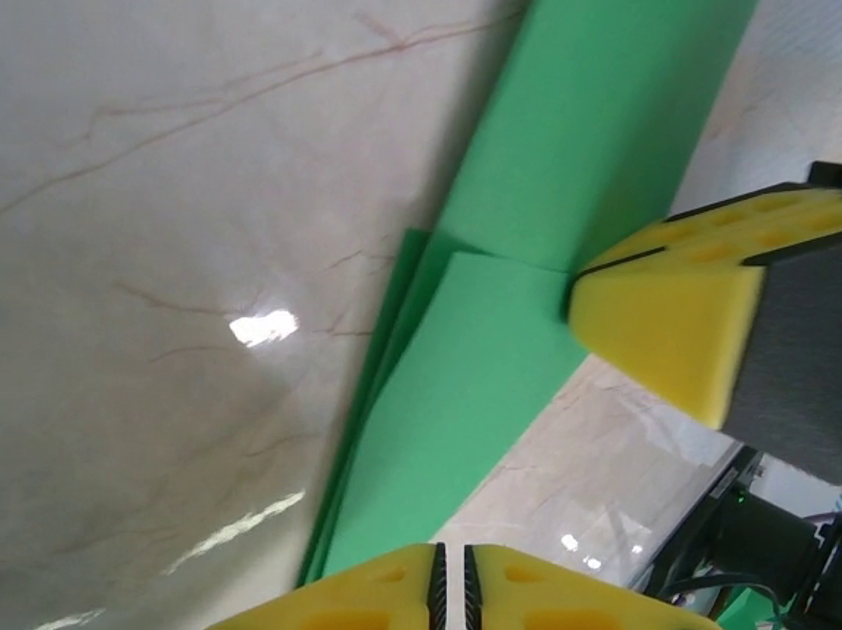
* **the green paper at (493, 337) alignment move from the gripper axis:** right by 0.3 inches and up by 1.0 inches
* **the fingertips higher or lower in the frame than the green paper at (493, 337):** lower
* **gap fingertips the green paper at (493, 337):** 1.8 inches
